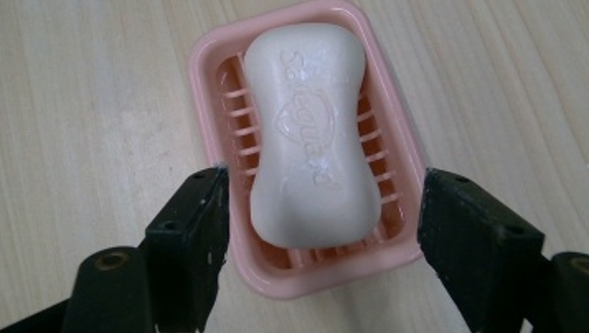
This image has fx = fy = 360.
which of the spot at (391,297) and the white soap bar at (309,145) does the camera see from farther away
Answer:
spot at (391,297)
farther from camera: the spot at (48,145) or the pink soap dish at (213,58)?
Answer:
spot at (48,145)
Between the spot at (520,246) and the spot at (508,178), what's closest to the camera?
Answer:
spot at (520,246)
